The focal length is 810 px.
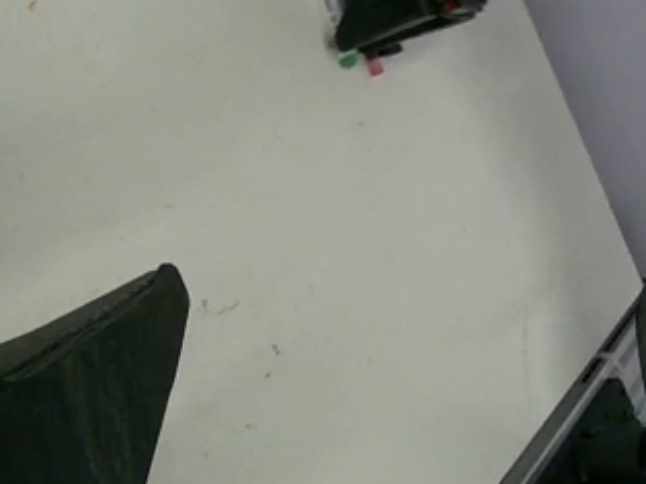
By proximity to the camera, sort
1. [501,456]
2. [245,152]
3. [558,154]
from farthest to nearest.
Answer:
[558,154], [501,456], [245,152]

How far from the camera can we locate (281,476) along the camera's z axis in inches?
18.09

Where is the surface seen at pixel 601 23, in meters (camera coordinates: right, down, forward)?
(0.282, -0.222, 0.775)

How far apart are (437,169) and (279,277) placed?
18.8 centimetres

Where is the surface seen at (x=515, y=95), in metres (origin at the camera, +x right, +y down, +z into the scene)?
(0.178, -0.136, 0.721)

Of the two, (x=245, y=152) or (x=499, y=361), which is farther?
(x=499, y=361)

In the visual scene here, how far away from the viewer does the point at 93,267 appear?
414mm

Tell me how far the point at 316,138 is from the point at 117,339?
0.420 m

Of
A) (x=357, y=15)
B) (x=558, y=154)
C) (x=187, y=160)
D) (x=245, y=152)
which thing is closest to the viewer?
(x=187, y=160)

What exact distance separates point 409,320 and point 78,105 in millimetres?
257

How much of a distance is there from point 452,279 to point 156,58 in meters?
0.267

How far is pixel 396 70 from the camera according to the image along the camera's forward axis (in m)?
0.611

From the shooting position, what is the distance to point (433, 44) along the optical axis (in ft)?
2.136

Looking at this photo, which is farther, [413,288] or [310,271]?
[413,288]

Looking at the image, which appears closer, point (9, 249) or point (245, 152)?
point (9, 249)

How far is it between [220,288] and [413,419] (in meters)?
0.167

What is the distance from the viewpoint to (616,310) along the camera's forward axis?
760 millimetres

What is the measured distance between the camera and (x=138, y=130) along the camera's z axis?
44.8 cm

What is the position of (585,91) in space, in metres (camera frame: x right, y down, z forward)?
(0.277, -0.159, 0.814)

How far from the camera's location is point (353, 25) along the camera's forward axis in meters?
0.541

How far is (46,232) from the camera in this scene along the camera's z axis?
402 mm

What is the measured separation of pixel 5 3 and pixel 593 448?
20.07 inches

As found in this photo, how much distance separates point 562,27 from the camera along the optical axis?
31.64 inches
